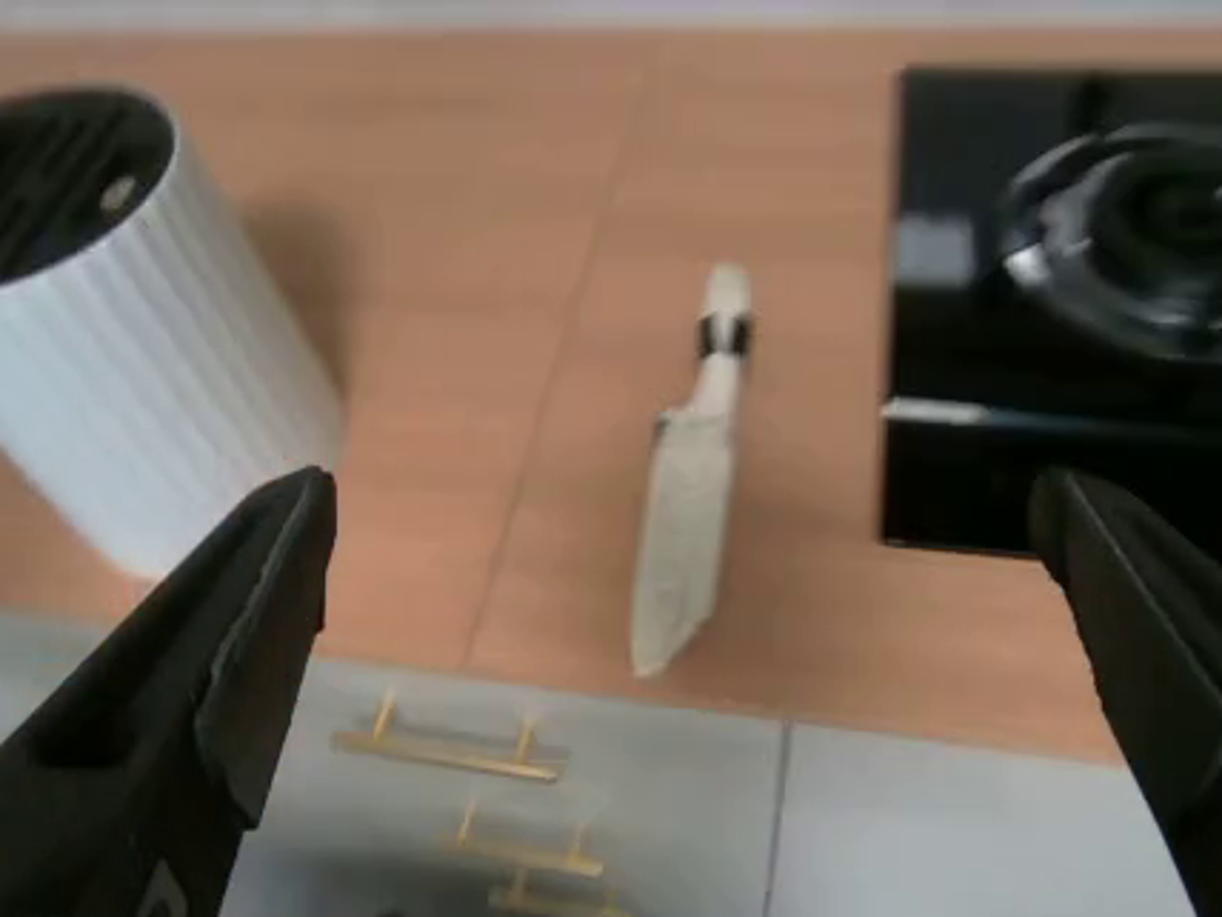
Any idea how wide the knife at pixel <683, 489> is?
About 3.8 centimeters across.

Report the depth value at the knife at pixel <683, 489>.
Close to 44.6 centimeters.

